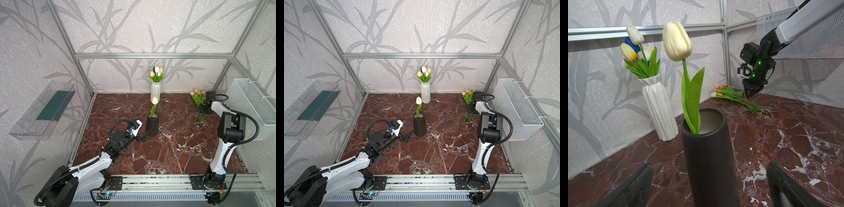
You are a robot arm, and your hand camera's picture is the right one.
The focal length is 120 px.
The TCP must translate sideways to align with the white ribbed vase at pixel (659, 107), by 17.2 centimetres to the left.
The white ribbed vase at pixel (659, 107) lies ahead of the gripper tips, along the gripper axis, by 30.1 centimetres.
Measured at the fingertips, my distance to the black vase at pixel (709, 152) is 5.9 centimetres.
